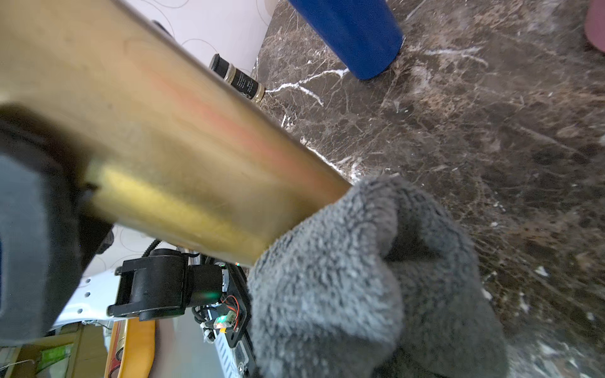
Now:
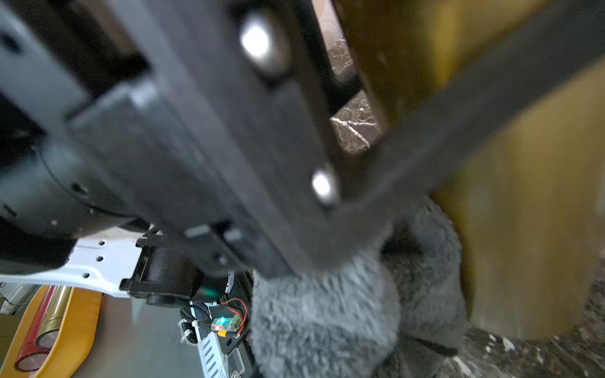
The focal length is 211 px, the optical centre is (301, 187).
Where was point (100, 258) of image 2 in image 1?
[88, 294]
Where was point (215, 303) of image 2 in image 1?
[217, 303]
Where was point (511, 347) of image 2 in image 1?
[488, 296]
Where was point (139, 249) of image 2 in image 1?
[118, 277]
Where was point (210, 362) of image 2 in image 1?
[225, 356]
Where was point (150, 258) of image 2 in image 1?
[131, 281]
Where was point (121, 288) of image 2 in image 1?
[108, 314]
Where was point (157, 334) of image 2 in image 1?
[190, 337]
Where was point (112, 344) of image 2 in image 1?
[166, 350]
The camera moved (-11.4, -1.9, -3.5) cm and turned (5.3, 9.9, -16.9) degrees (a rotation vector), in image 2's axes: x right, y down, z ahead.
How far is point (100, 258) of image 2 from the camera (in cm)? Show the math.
In image 1: (88, 294)
Lens distortion: small, but non-square pixels can throw off triangulation
Depth by eye ≈ 24.1 cm
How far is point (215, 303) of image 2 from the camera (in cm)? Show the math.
In image 1: (217, 303)
Lens distortion: small, but non-square pixels can throw off triangulation
Depth by eye ≈ 35.2 cm
